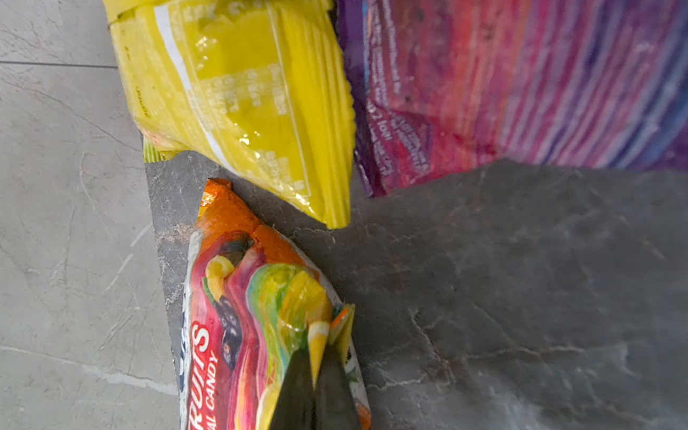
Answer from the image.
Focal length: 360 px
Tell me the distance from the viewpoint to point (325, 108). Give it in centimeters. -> About 7.9 centimeters
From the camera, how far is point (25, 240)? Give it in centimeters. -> About 24.7 centimeters
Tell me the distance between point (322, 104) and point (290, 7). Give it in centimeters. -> About 2.2 centimeters
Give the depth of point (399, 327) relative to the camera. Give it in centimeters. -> About 11.8 centimeters
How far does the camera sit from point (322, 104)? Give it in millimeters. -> About 79 millimeters
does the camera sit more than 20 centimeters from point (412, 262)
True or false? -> False
